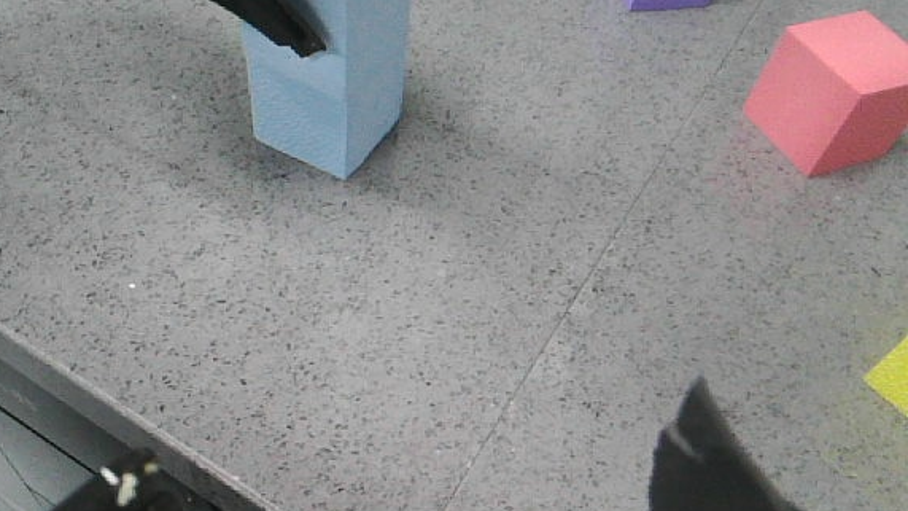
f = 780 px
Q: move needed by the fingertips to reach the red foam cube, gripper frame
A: right 0.228 meters, up 0.015 meters, forward 0.335 meters
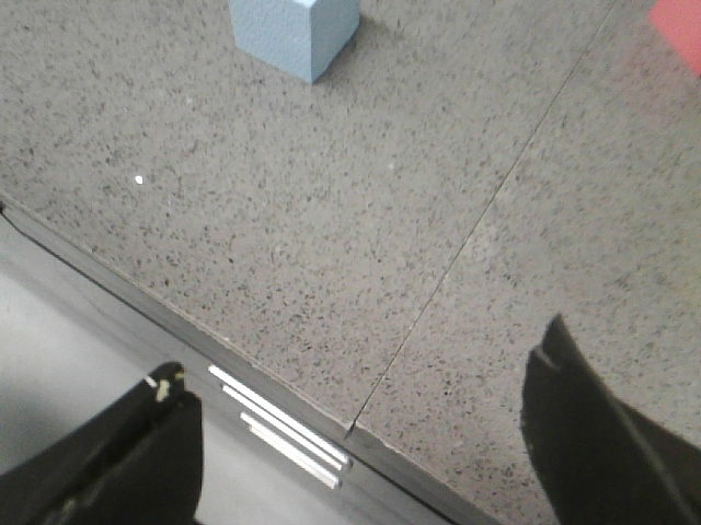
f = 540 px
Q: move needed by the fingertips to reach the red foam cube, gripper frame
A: right 0.222 meters, up 0.089 meters, forward 0.313 meters
